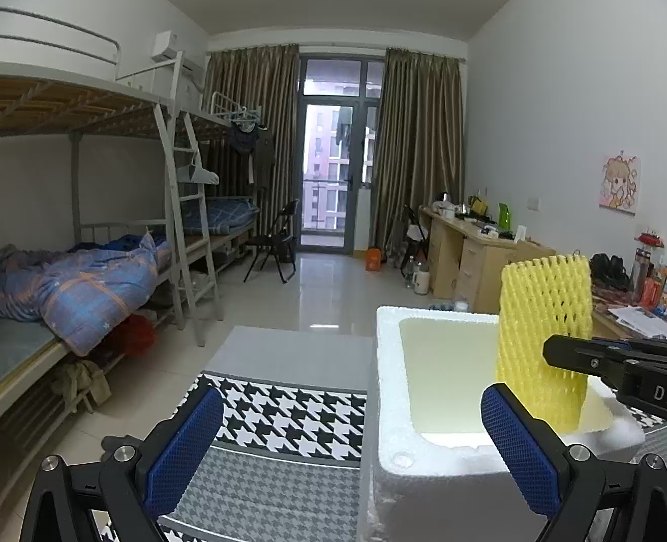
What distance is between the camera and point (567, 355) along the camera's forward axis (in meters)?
0.135

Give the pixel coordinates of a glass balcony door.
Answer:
[336, 159]

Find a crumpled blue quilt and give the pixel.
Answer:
(79, 281)

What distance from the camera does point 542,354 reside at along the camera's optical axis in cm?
15.8

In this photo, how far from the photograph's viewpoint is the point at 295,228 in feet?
13.191

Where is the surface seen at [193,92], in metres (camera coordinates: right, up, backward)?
(-1.807, 2.318, -3.268)

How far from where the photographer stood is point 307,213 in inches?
159.32

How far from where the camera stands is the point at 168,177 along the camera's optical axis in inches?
65.15

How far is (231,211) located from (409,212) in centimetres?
191.2

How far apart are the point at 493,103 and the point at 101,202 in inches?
149.24

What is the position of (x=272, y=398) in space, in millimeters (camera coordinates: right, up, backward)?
(-81, -165, -381)

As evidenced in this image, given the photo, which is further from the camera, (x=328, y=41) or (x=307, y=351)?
(x=328, y=41)

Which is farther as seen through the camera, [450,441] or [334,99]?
[334,99]

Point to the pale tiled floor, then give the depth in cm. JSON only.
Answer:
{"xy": [312, 291], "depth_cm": 282.7}

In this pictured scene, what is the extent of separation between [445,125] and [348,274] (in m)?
2.219

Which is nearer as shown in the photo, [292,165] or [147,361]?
[147,361]

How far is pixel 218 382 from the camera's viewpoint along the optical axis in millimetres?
400

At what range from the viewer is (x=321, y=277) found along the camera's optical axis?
10.466 feet

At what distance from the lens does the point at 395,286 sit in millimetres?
3021

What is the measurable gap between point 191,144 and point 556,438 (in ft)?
7.196
